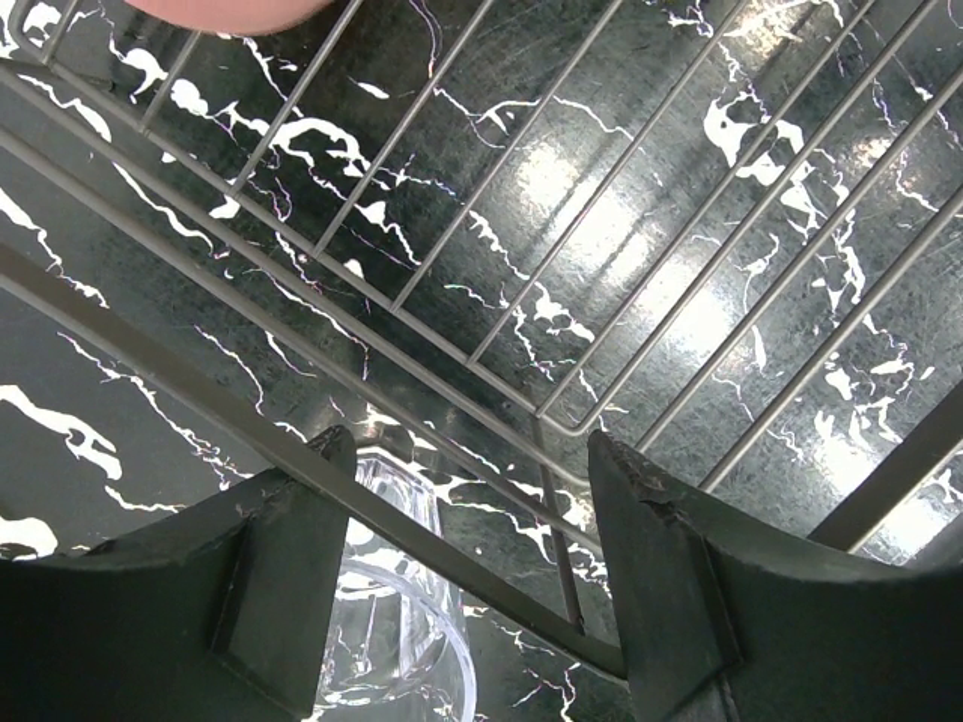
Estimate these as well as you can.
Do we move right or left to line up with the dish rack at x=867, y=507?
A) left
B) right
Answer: B
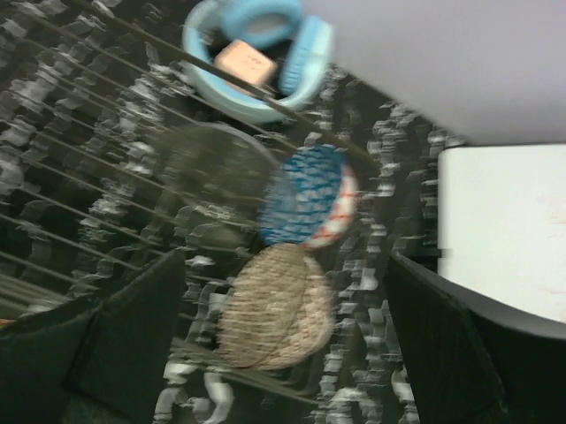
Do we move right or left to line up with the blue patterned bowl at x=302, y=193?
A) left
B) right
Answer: B
